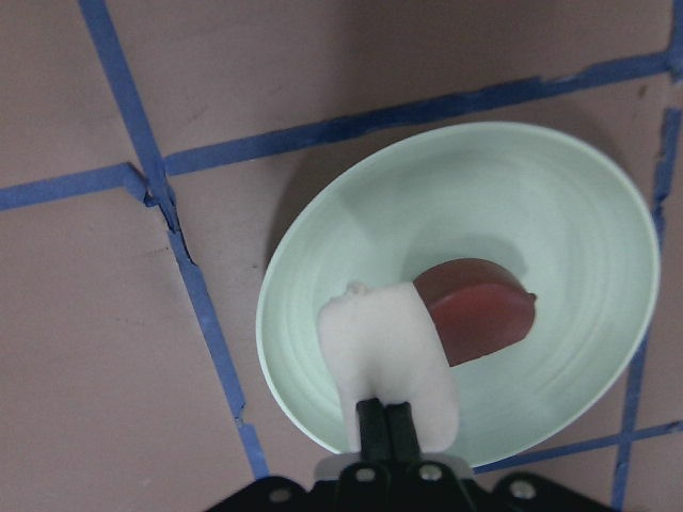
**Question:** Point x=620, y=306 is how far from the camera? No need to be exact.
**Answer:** 26 cm.

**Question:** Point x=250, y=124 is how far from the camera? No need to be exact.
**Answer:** 22 cm.

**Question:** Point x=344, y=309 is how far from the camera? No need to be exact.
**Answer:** 17 cm.

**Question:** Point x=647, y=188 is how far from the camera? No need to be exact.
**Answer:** 25 cm.

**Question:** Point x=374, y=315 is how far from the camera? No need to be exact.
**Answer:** 17 cm.

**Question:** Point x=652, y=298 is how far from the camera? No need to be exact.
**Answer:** 24 cm.

